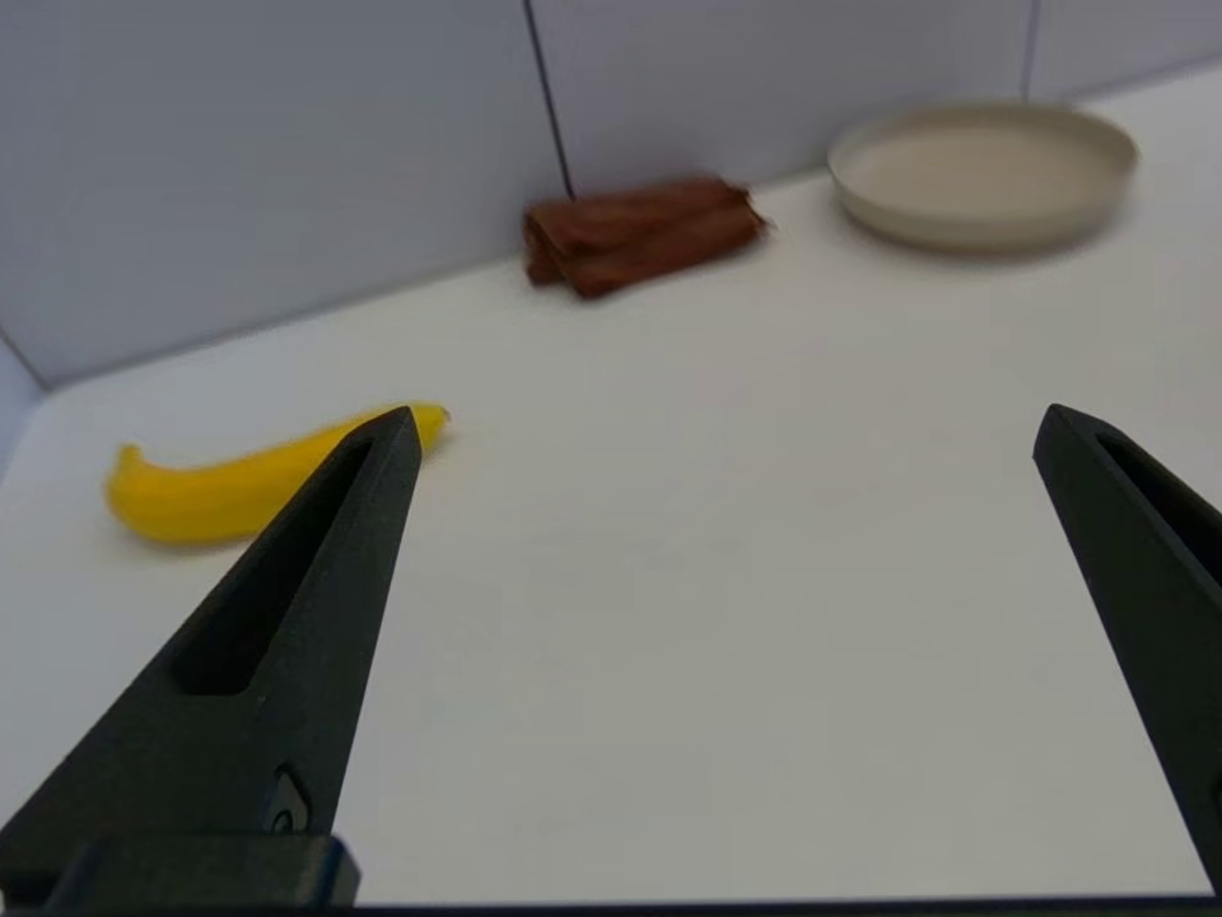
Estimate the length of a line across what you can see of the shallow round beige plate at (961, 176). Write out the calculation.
True size ~ 20.3 cm
Edge pixels: (834, 177), (1128, 177)
Size in the image = 1128 - 834 = 294 px
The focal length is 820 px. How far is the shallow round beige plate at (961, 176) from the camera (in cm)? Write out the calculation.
Depth = focal length * true size / size in the image = 820 * 20.3 / 294 = 56.6 cm
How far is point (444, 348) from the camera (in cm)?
55.2
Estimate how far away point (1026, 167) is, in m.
0.622
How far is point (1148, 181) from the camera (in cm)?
58.7
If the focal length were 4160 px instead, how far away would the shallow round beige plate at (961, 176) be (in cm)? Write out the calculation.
Depth = focal length * true size / size in the image = 4160 * 20.3 / 294 = 287.2 cm
